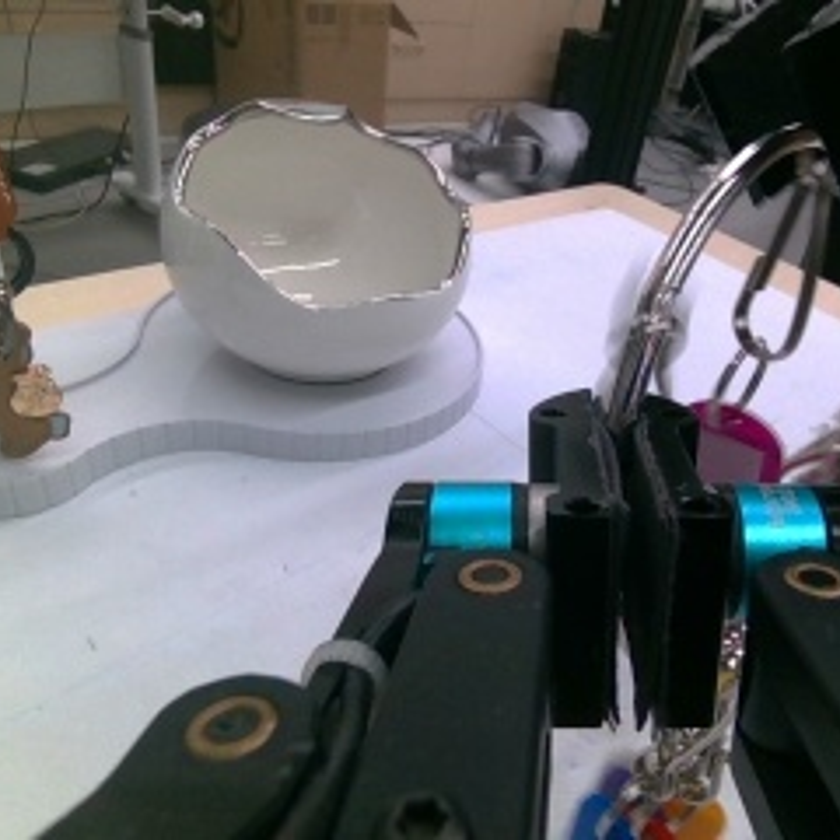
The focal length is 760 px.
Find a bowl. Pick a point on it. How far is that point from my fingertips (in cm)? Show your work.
Where the fingertips would meet: at (597, 469), depth ≈ 11.4 cm
Bowl: at (313, 211), depth ≈ 38.5 cm
Forward = object depth - fingertip depth = 38.5 - 11.4 = 27.1 cm
Right of the fingertips ≈ -12.1 cm
Down from the fingertips ≈ -11.3 cm
Straight-line distance = √(forward² + right² + down²) = √(27.1² + (-12.1)² + (-11.3)²) = 31.8 cm
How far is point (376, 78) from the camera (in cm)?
218.3
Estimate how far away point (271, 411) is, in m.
0.330
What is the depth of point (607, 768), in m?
0.237
